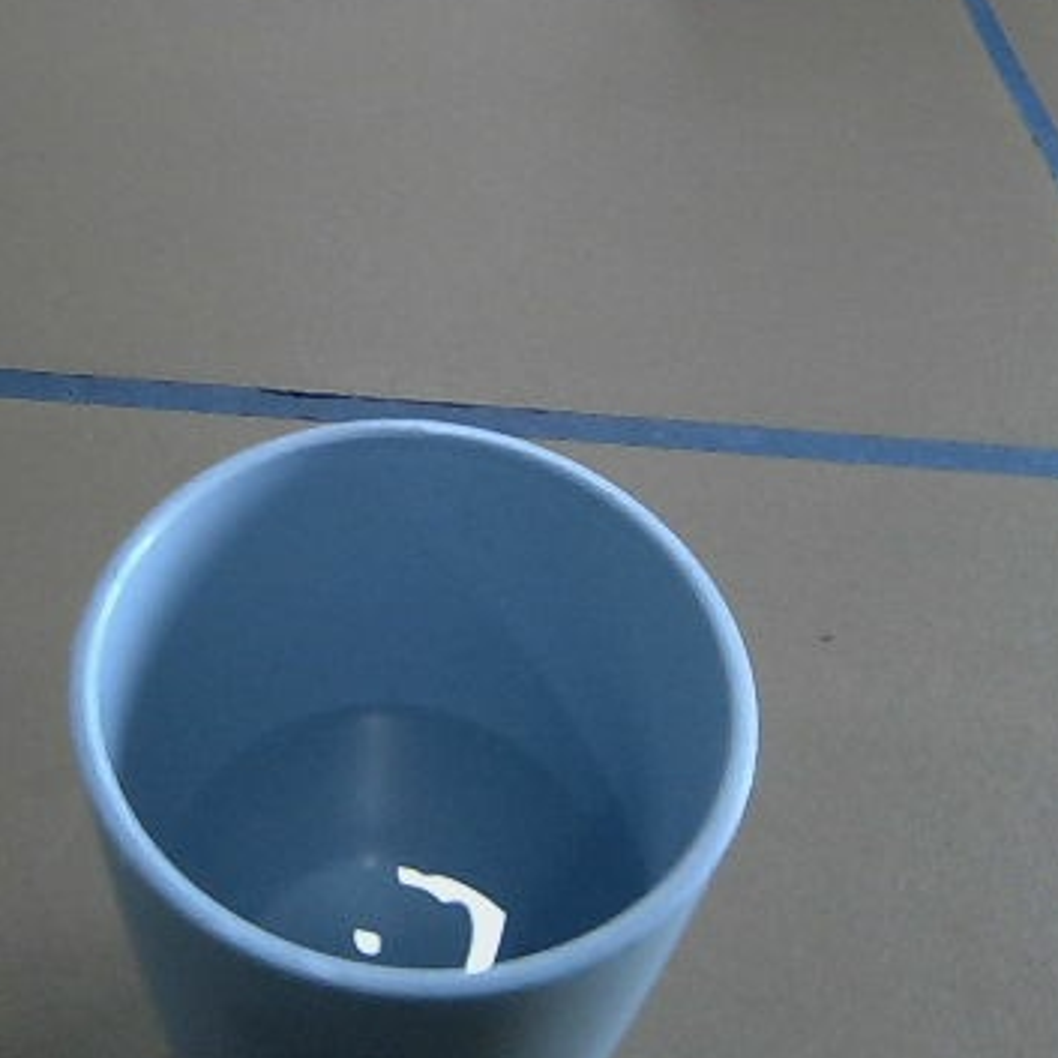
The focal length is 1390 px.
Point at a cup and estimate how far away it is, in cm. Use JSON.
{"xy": [412, 702], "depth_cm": 22.1}
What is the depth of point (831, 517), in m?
0.322
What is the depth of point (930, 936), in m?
0.247
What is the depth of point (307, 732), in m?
0.223
